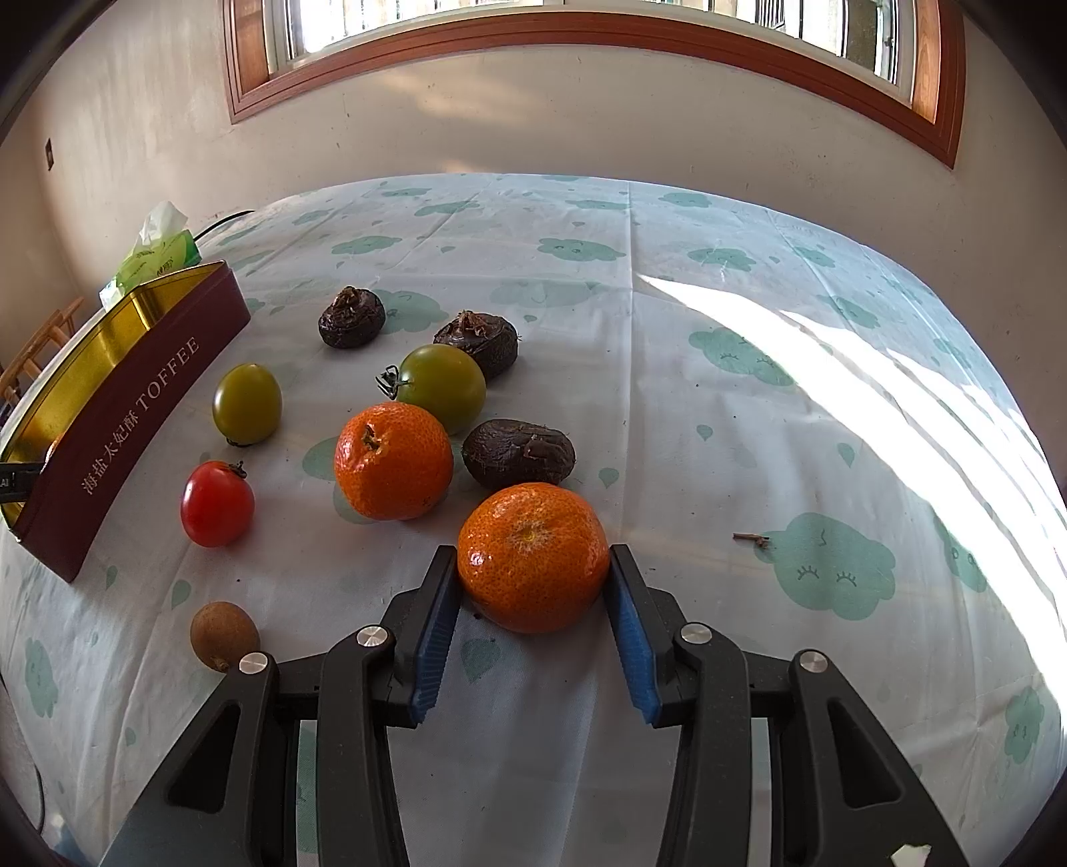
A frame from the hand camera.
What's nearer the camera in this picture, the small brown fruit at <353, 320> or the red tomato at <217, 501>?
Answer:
the red tomato
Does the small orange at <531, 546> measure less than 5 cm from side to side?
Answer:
yes
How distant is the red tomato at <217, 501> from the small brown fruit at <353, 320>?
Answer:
11.9 cm
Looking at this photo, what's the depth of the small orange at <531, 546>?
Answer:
9.8 cm
